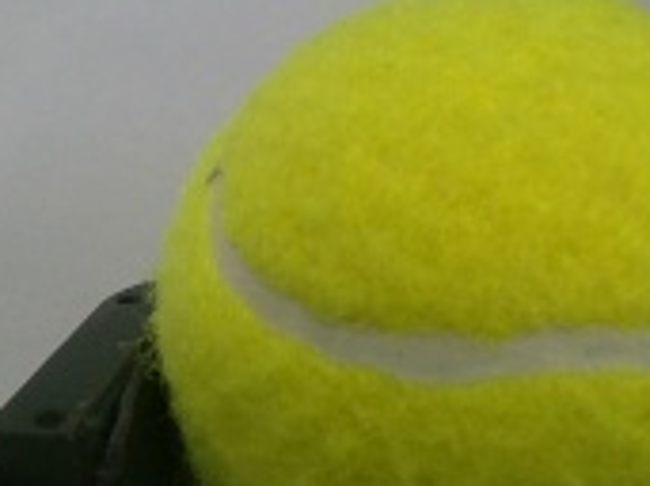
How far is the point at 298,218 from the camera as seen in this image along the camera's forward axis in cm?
5.1

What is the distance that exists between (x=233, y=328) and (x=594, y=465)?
0.95 inches

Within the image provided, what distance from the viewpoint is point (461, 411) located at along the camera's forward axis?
0.048 metres

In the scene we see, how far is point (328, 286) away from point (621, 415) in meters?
0.019

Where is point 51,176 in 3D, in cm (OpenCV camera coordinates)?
(-4.8, -1.1, 15.3)

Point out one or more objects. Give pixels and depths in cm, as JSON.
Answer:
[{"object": "tennis ball", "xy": [503, 317], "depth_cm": 4.6}]

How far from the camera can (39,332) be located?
0.140m

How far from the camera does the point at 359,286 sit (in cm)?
4.8

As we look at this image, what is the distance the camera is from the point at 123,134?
160 millimetres

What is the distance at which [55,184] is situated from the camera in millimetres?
153

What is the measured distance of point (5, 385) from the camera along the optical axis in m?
0.135

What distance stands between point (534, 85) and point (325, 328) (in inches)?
0.75

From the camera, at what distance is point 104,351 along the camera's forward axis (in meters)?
0.085

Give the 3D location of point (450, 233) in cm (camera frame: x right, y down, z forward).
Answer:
(0.7, 0.0, 4.7)

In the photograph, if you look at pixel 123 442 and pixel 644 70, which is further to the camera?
pixel 123 442
